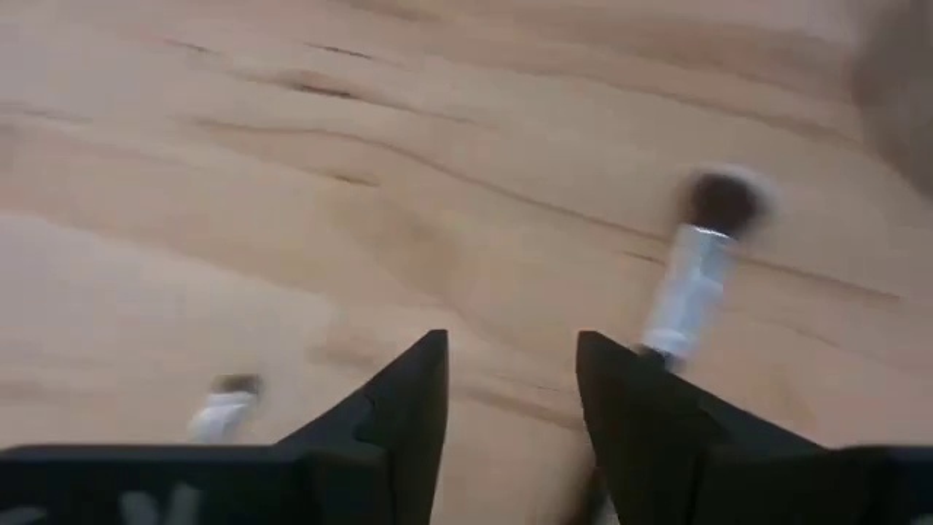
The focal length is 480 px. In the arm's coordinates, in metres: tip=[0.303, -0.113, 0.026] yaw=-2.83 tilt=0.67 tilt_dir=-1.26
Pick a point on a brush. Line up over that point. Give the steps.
Brush: pixel (726, 203)
Where the gripper would land: (500, 368)
Offset right in the image ≈ 0.086 m
Offset up in the image ≈ 0.061 m
Image right, in the arm's axes = (cos(yaw), sin(yaw)) = (cos(-2.83), sin(-2.83)) = (-0.952, -0.307)
Image up, in the arm's axes = (-sin(yaw), cos(yaw)) = (0.307, -0.952)
Move = offset right * image right + offset up * image up = 0.086 * (-0.952, -0.307) + 0.061 * (0.307, -0.952) = (-0.063, -0.084) m
Target = tip + move = (0.303, -0.113) + (-0.063, -0.084) = (0.240, -0.197) m
Distance to move = sqrt((-0.063)^2 + (-0.084)^2) = 0.105 m
Lined up before moving (within 0.02 m)? 0.105 >= 0.02, so no
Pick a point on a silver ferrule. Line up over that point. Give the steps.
Silver ferrule: pixel (688, 296)
Where the gripper would land: (500, 368)
Offset right in the image ≈ 0.066 m
Offset up in the image ≈ 0.025 m
Image right, in the arm's axes = (cos(yaw), sin(yaw)) = (cos(-2.83), sin(-2.83)) = (-0.952, -0.307)
Image up, in the arm's axes = (-sin(yaw), cos(yaw)) = (0.307, -0.952)
Move = offset right * image right + offset up * image up = 0.066 * (-0.952, -0.307) + 0.025 * (0.307, -0.952) = (-0.055, -0.044) m
Target = tip + move = (0.303, -0.113) + (-0.055, -0.044) = (0.248, -0.157) m
Distance to move = sqrt((-0.055)^2 + (-0.044)^2) = 0.070 m
Lined up before moving (within 0.02 m)? 0.070 >= 0.02, so no
